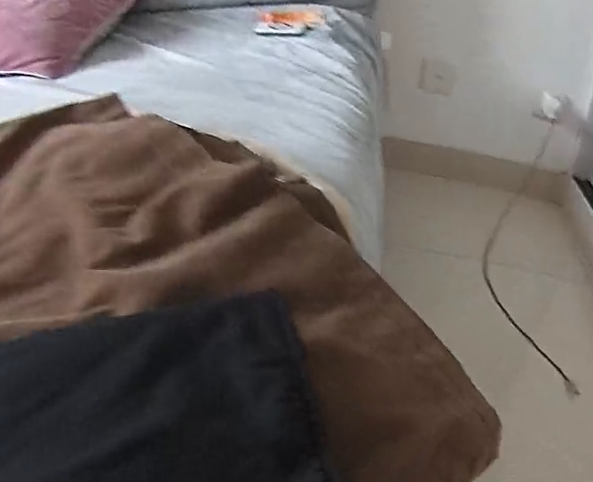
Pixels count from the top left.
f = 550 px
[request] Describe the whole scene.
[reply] A brown cloth item and a black one lie across a pale grey covered surface like a bed or sofa, with a pink cushion at the upper left and a small orange and white item near the back. To the right is a pale tiled floor with a beige skirting board and a white wall. A cable runs down from a plug at the wall and trails across the floor.
[request] So how far is the brown blanket at 105,225 from the point at 176,402? A rough figure will do.
[reply] 20 cm
[request] Of the brown blanket at 105,225 and the surface at 546,19, is the latter farther from the camera? Yes or no?
[reply] yes
[request] Need depth of the surface at 122,62 from the camera. A rough figure will do.
[reply] 93 cm
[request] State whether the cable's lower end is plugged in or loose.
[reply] Loose on the floor
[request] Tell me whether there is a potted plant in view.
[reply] No, there isn't one.
